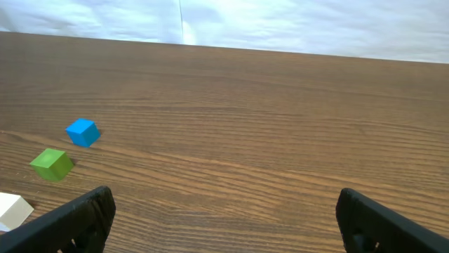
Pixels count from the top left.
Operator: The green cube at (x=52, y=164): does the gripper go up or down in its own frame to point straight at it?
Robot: Down
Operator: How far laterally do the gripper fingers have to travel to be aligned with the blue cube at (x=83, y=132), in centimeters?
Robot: Left: 19.0 centimeters
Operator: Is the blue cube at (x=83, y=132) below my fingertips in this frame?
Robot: Nope
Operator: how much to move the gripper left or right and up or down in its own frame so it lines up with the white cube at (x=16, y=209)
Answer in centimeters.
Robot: Left: 20.5 centimeters and down: 10.2 centimeters
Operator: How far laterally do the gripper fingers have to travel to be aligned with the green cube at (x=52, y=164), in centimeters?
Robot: Left: 19.8 centimeters
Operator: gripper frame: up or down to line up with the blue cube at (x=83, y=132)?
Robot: Down
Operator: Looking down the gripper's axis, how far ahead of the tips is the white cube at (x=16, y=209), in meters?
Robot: 0.083 meters
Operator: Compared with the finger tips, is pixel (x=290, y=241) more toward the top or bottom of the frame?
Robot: Bottom
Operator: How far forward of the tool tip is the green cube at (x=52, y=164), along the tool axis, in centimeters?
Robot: 13.3 centimeters
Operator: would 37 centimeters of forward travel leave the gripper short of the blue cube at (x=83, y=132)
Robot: Nope
